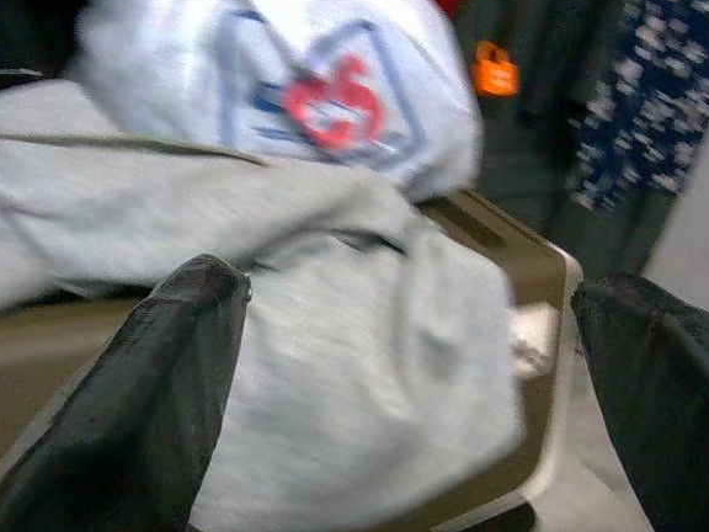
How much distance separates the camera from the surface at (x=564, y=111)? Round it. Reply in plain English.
The z-distance from the camera to the surface at (x=564, y=111) is 35 inches.

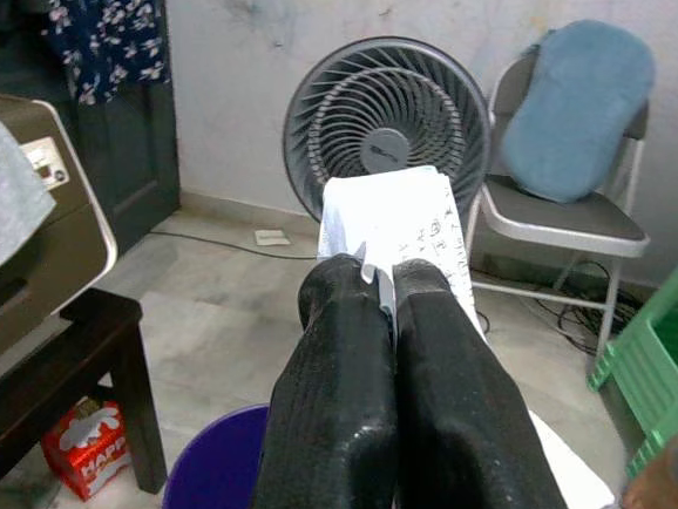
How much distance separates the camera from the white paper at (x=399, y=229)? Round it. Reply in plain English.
The z-distance from the camera to the white paper at (x=399, y=229) is 5 inches.

